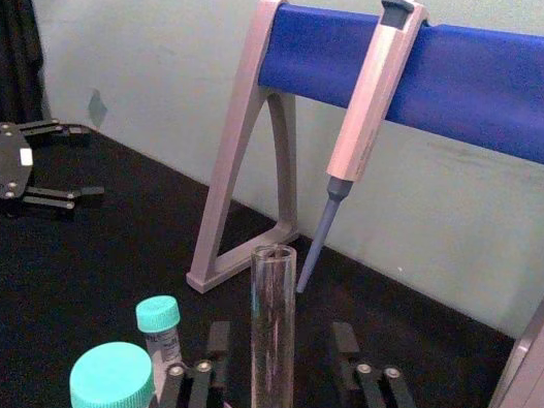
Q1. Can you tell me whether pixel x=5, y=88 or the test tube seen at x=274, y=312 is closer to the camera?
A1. test tube seen at x=274, y=312

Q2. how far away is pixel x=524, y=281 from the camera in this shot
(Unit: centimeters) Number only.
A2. 38.4

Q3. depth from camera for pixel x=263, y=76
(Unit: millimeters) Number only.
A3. 349

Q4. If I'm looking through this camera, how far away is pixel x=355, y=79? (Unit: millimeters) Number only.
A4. 300

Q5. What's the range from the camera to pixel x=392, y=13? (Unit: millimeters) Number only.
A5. 249

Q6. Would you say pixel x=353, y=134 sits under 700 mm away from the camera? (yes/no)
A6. yes

